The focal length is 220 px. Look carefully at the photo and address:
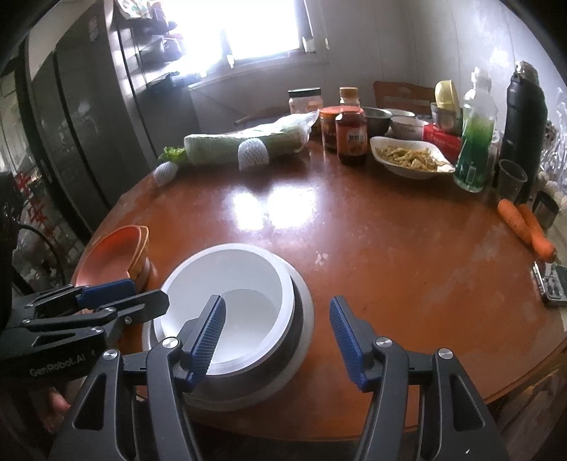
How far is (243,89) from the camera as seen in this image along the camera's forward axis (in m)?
1.136

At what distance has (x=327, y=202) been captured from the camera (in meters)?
0.313

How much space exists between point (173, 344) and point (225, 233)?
234mm

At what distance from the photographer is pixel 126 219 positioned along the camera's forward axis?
40.1 cm

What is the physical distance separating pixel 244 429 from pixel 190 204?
1.189 ft

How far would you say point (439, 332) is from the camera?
14.8 cm

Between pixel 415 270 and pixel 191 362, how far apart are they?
0.736ft

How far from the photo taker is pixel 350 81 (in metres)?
1.037

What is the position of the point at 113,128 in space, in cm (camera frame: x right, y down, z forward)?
(-77.9, -53.3, 69.9)

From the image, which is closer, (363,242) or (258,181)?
(363,242)

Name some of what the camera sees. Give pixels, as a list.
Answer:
- white bowl (226, 294)

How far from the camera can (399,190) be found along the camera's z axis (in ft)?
1.017

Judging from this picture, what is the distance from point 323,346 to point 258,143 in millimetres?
357

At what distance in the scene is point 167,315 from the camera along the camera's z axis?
14.8 cm

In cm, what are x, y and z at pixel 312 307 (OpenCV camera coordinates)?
(2.3, 4.5, 14.5)

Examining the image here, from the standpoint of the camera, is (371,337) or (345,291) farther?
(345,291)

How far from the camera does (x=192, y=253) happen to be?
282mm
